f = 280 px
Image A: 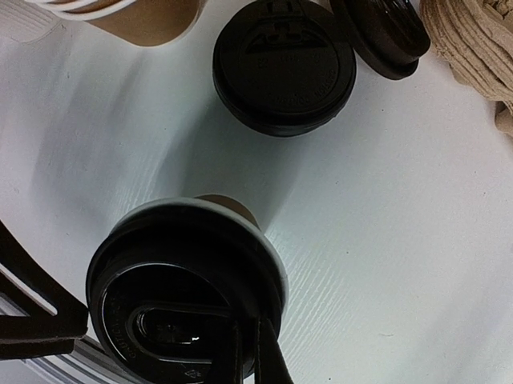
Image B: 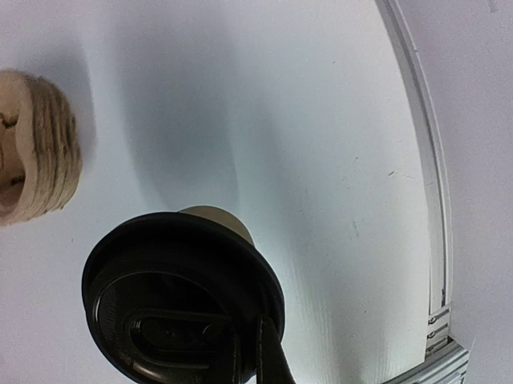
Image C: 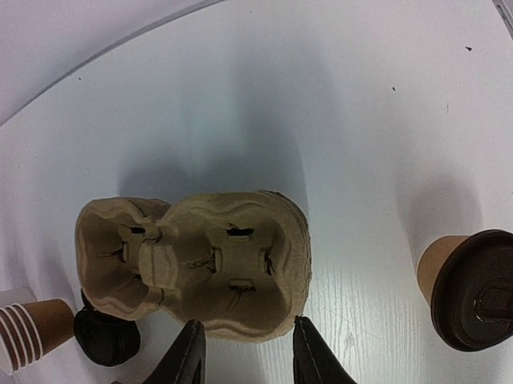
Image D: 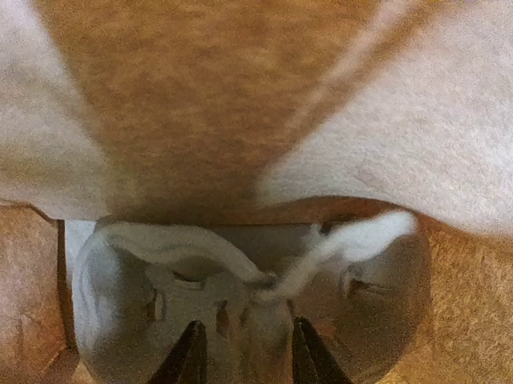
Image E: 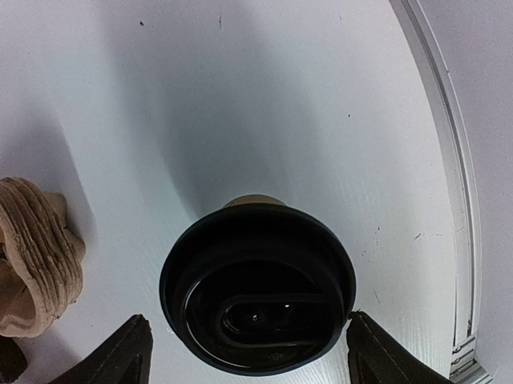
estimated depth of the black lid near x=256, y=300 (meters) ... 0.10
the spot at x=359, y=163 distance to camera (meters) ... 0.19
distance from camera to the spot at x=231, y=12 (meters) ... 0.17
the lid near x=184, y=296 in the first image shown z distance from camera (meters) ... 0.09
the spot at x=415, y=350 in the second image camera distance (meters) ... 0.29
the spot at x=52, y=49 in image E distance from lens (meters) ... 0.17
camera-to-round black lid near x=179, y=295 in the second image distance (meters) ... 0.09
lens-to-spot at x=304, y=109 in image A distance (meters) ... 0.15
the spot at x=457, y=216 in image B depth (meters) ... 0.27
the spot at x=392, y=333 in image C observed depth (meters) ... 0.23
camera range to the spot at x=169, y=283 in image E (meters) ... 0.11
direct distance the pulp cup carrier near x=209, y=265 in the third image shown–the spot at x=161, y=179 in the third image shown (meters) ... 0.13
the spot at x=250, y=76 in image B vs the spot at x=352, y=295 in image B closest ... spot at x=250, y=76 in image B
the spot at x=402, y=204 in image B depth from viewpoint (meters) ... 0.25
